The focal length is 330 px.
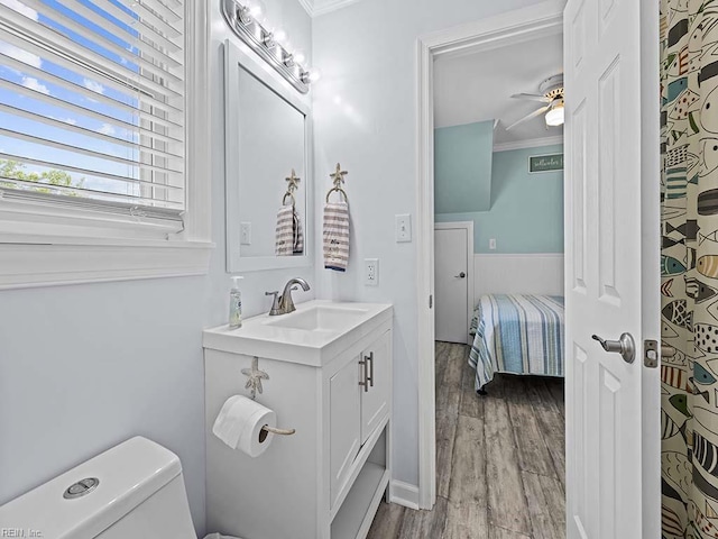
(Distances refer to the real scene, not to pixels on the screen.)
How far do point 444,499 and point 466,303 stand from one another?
3266 millimetres

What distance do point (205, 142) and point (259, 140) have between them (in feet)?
1.17

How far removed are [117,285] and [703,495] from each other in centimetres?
141

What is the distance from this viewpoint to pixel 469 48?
5.08 ft

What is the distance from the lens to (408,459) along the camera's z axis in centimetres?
161

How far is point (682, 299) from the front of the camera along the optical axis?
31.3 inches

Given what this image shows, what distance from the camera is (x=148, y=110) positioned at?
3.36 ft

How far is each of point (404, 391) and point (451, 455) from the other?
70cm

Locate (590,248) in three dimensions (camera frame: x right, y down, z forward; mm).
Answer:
(722, -65, 1040)

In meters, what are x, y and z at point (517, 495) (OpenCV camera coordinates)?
(0.78, 1.12, 1.65)

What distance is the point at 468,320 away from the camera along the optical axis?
15.1ft

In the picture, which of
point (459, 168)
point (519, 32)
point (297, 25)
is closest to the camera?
point (519, 32)

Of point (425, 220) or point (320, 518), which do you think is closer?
point (320, 518)

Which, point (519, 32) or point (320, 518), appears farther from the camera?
point (519, 32)

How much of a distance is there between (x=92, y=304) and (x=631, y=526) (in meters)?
1.37

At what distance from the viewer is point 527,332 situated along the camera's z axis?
2.87m

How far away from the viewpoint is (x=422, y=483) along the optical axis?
1568mm

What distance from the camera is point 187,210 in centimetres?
108

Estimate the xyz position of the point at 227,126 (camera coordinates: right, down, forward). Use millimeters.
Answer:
(-499, -542, 1264)

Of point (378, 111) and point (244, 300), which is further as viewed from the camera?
point (378, 111)

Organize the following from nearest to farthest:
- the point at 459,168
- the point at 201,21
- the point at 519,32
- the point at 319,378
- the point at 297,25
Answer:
the point at 319,378, the point at 201,21, the point at 519,32, the point at 297,25, the point at 459,168

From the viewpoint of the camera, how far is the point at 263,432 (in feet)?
3.16

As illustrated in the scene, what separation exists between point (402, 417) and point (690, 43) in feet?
5.26
